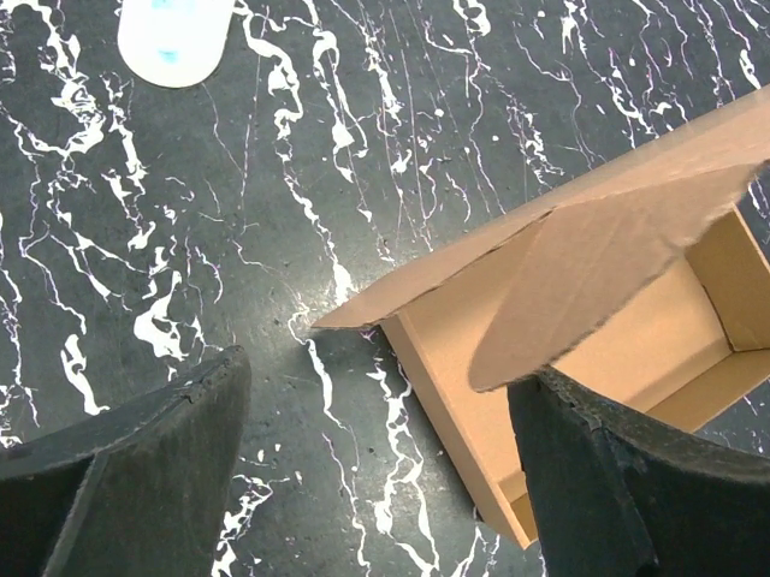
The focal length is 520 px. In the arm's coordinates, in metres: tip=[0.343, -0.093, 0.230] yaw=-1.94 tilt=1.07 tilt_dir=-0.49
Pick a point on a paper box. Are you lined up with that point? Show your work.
Paper box: at (640, 333)
Spot straight below the gripper: (314, 374)
Error right in the image ≈ 0.254 m
Error up in the image ≈ 0.032 m
Image right, in the arm's axes = (cos(yaw), sin(yaw)) = (cos(-1.94), sin(-1.94)) = (-0.361, -0.933)
Image up, in the arm's axes = (-sin(yaw), cos(yaw)) = (0.933, -0.361)
Move = error right × image right + error up × image up = 0.254 × (-0.361, -0.933) + 0.032 × (0.933, -0.361) = (-0.062, -0.249) m
Goal = tip + move = (0.343, -0.093) + (-0.062, -0.249) = (0.281, -0.342) m
Length of the move = √((-0.062)² + (-0.249)²) = 0.257 m
Lined up (within 0.02 m)? 0.257 ≥ 0.02, so no
